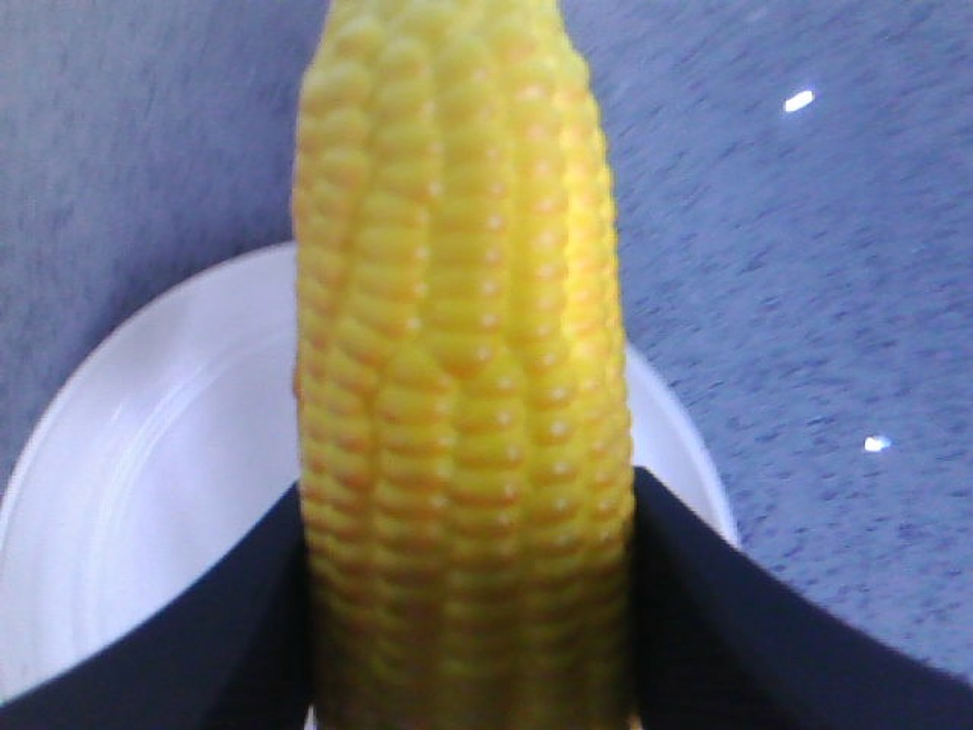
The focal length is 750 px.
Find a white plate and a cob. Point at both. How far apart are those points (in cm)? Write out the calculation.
White plate: pixel (157, 457), depth ≈ 22.2 cm
Cob: pixel (461, 380), depth ≈ 8.6 cm
Gap across the image ≈ 9.5 cm
Depth gap = 22.2 − 8.6 = 13.6 cm
Total distance = √(gap across the image² + depth gap²) = √(9.5² + 13.6²) = 16.6 cm
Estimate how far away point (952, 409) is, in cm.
23.0
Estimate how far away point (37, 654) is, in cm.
20.7
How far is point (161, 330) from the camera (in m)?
0.214
